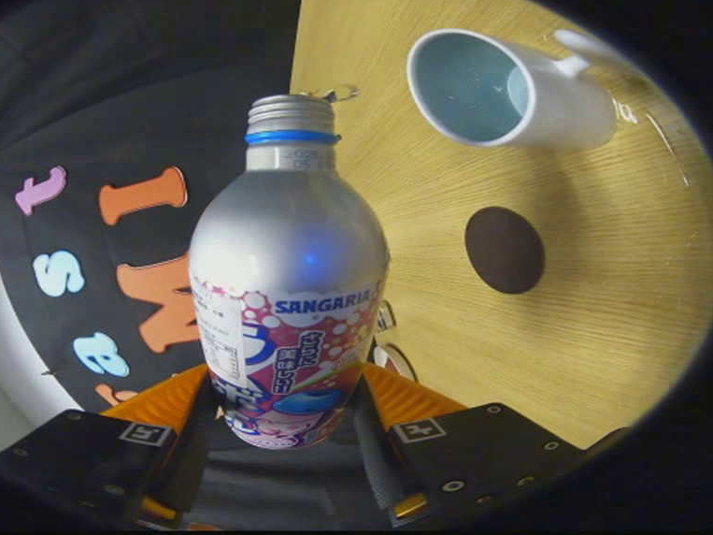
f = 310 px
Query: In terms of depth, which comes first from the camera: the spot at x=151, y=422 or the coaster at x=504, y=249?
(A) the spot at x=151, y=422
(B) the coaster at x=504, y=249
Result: A
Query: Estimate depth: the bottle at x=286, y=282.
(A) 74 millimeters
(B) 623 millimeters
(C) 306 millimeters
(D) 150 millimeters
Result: A
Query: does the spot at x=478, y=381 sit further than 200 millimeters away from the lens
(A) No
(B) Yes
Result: B
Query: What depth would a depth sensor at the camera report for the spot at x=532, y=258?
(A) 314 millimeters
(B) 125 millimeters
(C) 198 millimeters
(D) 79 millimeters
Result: C
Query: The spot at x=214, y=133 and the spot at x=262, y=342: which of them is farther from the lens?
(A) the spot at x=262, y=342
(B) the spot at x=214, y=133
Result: B
